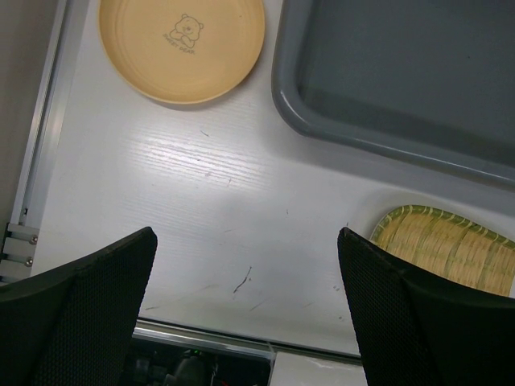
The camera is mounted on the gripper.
Question: To bring the tan plate located at (183, 51) to the yellow-green fan-shaped dish located at (437, 240), is the motion to the right or to the left in the image?
Answer: Right

Question: Relative to the yellow-green fan-shaped dish located at (437, 240), is the tan plate located at (183, 51) up or down in the image?
Answer: Up

